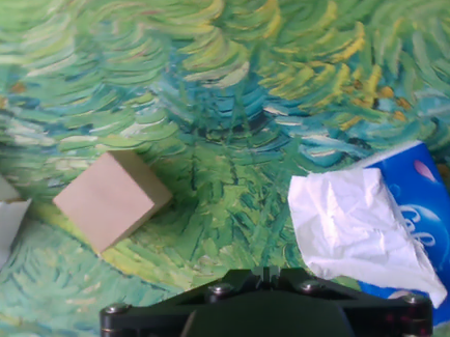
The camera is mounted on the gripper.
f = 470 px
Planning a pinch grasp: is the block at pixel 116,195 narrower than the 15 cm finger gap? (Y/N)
Y
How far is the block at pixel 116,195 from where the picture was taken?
37.8 cm, roughly.
